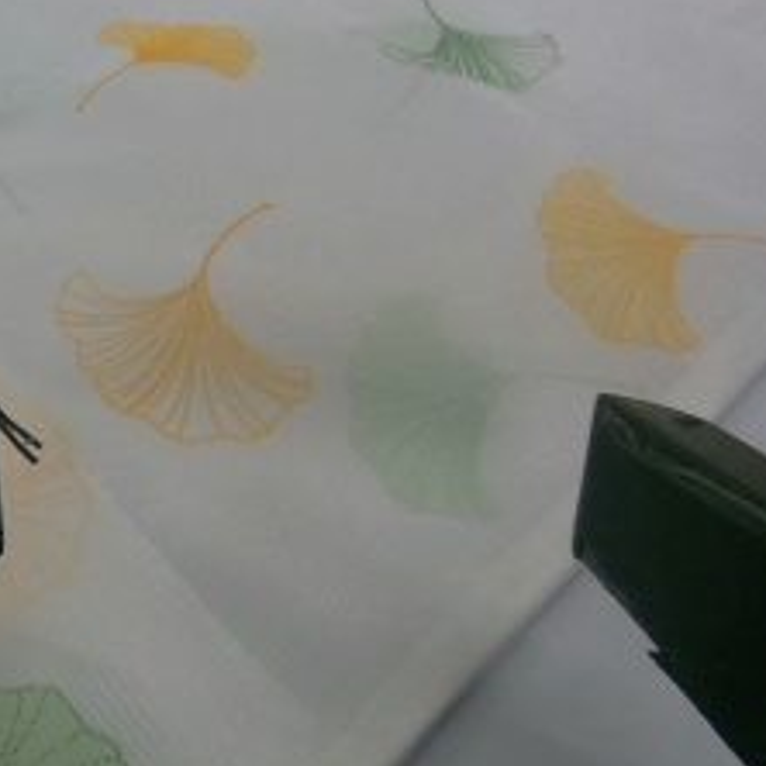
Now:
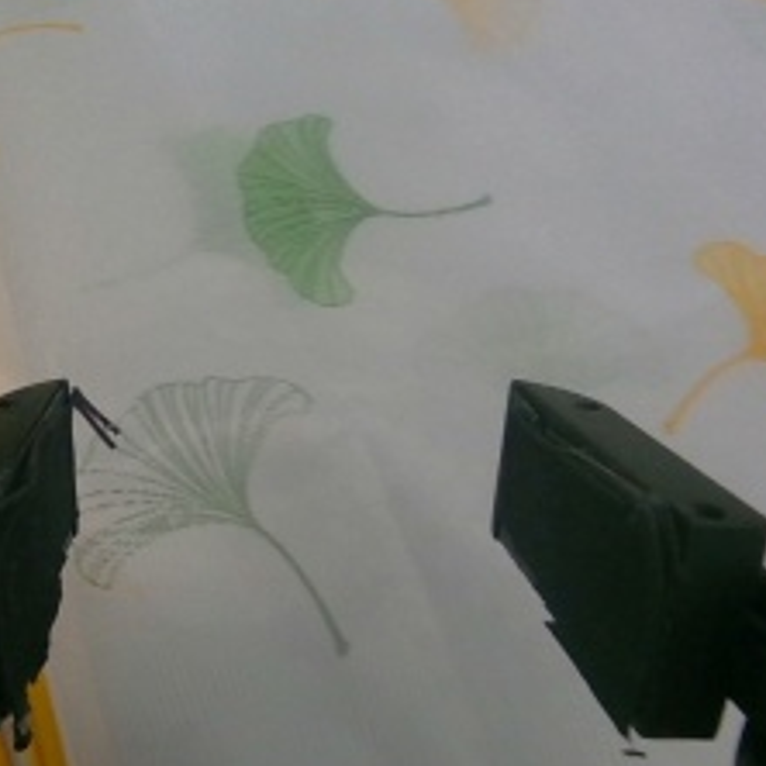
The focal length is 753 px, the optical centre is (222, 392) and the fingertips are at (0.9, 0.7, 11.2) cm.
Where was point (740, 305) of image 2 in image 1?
[131, 46]
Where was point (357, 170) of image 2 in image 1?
out of view
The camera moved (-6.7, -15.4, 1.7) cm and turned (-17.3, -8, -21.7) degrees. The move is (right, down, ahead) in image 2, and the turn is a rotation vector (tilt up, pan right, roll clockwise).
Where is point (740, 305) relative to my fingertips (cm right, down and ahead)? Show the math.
In image 1: (131, 46)
Lens distortion: small
Without the rotation = (131, 46) rotated by (17.3, 8, 21.7) degrees = (441, -274)
Disparity in y = -274 − 305 = -579 px
Pixels from centre = -274 − 392 = -666 px
Depth = (focal length × move down − pixels from centre × move ahead) ÷ disparity = (753 × (-15.4) − (-666) × 1.7) ÷ (-579) = (-11596.2 − (-1132.2)) ÷ (-579) = -10464 ÷ (-579) = 18.1 cm
Right of the camera = (x − centre x) × depth ÷ focal length = (740 − 222) × 18.1 ÷ 753 = 12.5 cm
Down from the camera = (y − centre y) × depth ÷ focal length = (305 − 392) × 18.1 ÷ 753 = -2.1 cm
Offset = (right, down, depth) − fingertips = (12.5, -2.1, 18.1) − (0.9, 0.7, 11.2) = (11.6, -2.8, 6.9) cm
Between the fingers? no
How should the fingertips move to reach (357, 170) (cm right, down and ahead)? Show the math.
In image 1: out of view, so can't triangulate
Depth by eye ≈ 19.1 cm
Right of the camera = (x − centre x) × depth ÷ focal length = (357 − 222) × 19.1 ÷ 753 = 3.4 cm
Down from the camera = (y − centre y) × depth ÷ focal length = (170 − 392) × 19.1 ÷ 753 = -5.6 cm
Offset = (right, down, depth) − fingertips = (3.4, -5.6, 19.1) − (0.9, 0.7, 11.2) = (2.5, -6.3, 7.9) cm
Between the fingers? no
